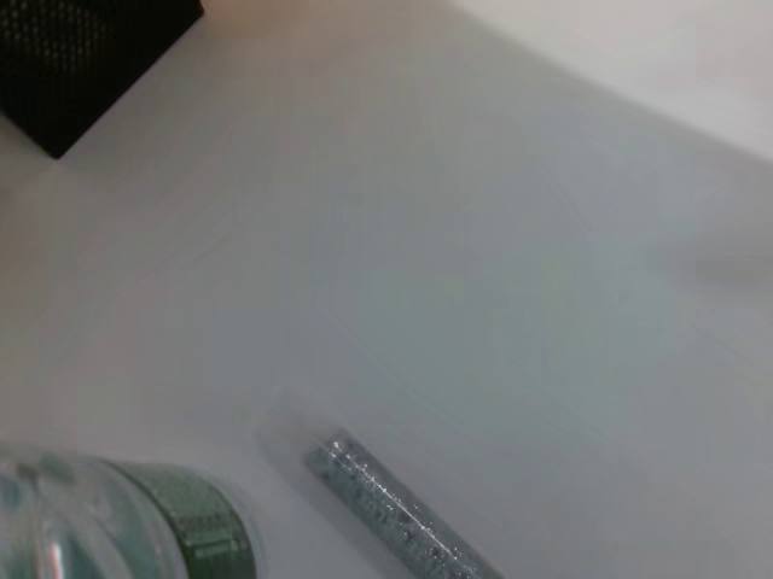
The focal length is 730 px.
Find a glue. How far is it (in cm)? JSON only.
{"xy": [387, 513], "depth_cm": 20.2}
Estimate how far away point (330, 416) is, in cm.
21.0
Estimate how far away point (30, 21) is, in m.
0.193
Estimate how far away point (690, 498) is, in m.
0.200
